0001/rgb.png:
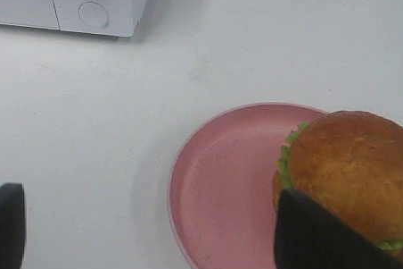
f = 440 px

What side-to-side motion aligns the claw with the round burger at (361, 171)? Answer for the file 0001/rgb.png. right: 141 millimeters
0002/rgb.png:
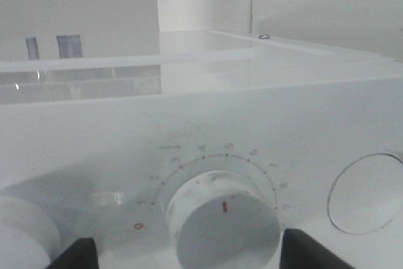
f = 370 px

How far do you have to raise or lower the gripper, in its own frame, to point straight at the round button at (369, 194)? up: 10 millimeters
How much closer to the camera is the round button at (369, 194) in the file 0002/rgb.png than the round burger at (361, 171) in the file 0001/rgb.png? 154 millimeters
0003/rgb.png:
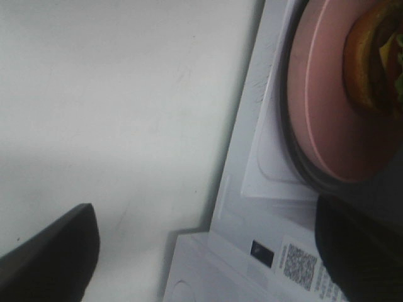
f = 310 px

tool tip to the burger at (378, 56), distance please approximately 213 millimeters
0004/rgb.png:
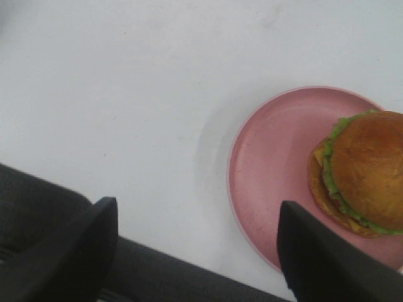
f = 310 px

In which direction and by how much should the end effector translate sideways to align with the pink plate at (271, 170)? right: 78 millimeters
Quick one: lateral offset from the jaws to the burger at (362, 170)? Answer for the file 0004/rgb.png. right: 134 millimeters
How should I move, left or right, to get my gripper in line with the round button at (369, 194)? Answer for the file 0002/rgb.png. right
